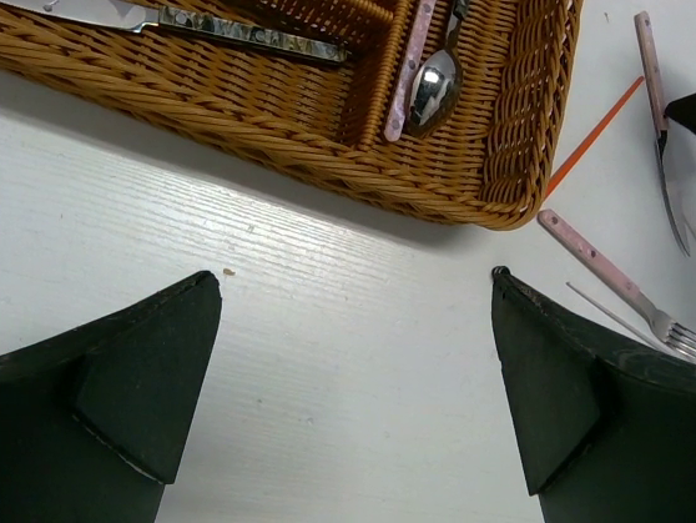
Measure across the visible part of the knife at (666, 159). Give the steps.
Physical span ≈ 22.7 cm
Opposite edges: (642, 13), (681, 248)
Apparent span = √((681 - 642)² + (248 - 13)²) = 238 px
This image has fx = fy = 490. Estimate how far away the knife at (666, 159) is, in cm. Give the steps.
Depth = focal length × physical span / apparent span = 490 × 22.7 / 238 = 46.7 cm
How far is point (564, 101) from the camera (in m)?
0.33
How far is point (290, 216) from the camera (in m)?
0.31
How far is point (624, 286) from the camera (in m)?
0.41
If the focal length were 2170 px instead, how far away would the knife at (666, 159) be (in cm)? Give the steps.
Depth = focal length × physical span / apparent span = 2170 × 22.7 / 238 = 207.0 cm
